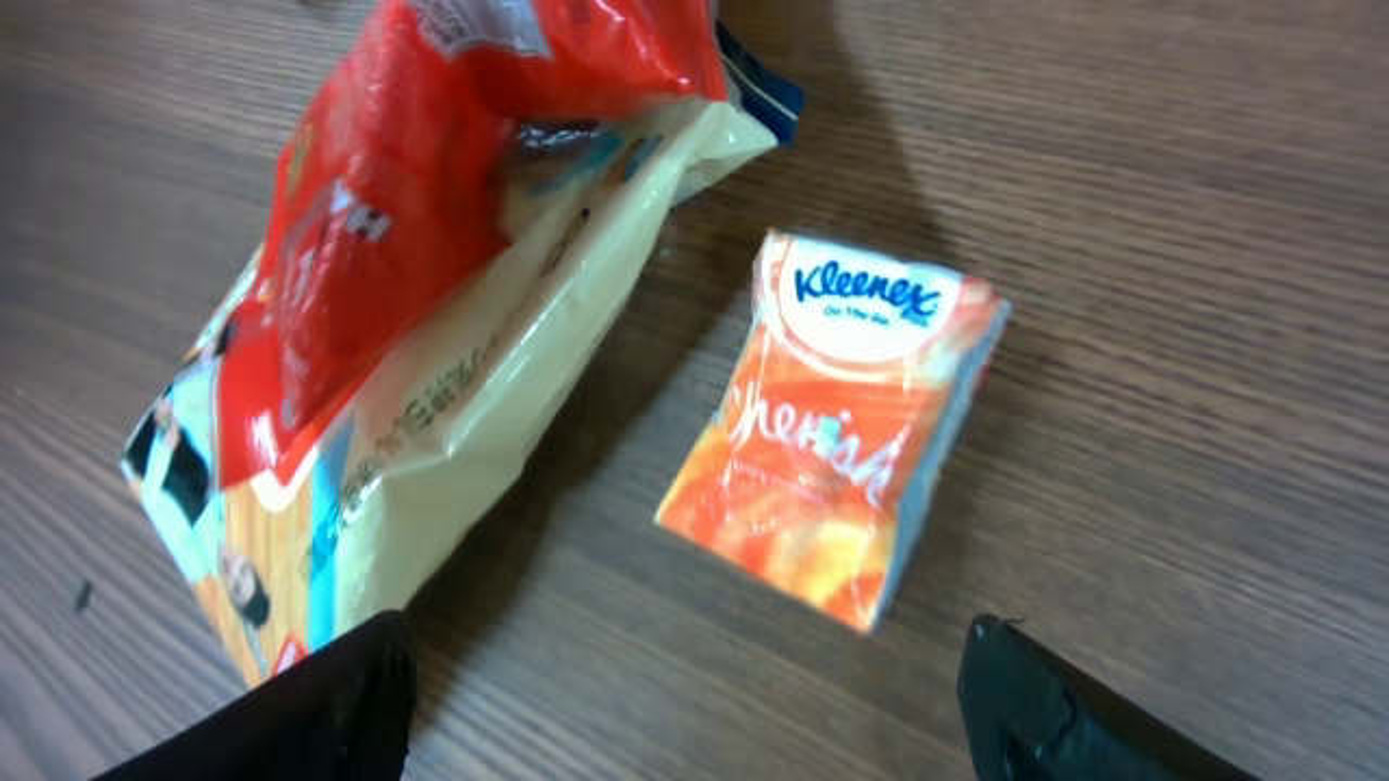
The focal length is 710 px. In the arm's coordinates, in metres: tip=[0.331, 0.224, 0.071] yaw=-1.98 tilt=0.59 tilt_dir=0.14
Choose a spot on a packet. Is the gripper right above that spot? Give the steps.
Packet: pixel (804, 487)
Where the gripper would land: (774, 574)
Error right in the image ~ 0.007 m
Error up in the image ~ 0.018 m
Image right, in the arm's axes = (cos(yaw), sin(yaw)) = (cos(-1.98), sin(-1.98)) = (-0.398, -0.917)
Image up, in the arm's axes = (-sin(yaw), cos(yaw)) = (0.917, -0.398)
Move = error right * image right + error up * image up = 0.007 * (-0.398, -0.917) + 0.018 * (0.917, -0.398) = (0.014, -0.014) m
Goal = tip + move = (0.331, 0.224) + (0.014, -0.014) = (0.345, 0.210) m
Distance to move = sqrt(0.014**2 + (-0.014)**2) = 0.01980 m
Lined up (within 0.02 m)? 0.01980 < 0.02, so yes
